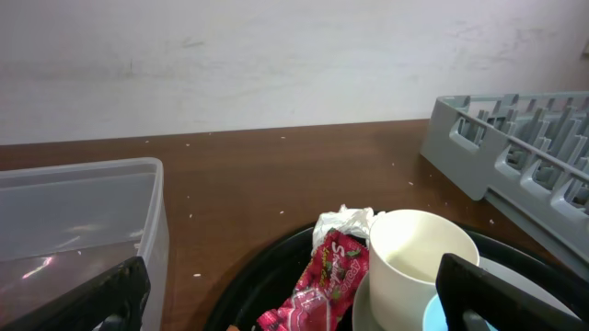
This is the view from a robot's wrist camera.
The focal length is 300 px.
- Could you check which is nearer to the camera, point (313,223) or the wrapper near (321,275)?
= wrapper near (321,275)
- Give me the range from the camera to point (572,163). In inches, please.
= 19.4
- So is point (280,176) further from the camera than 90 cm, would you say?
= No.
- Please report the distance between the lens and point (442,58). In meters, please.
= 0.628
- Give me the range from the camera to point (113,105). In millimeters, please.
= 546
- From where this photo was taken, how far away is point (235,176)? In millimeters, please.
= 466
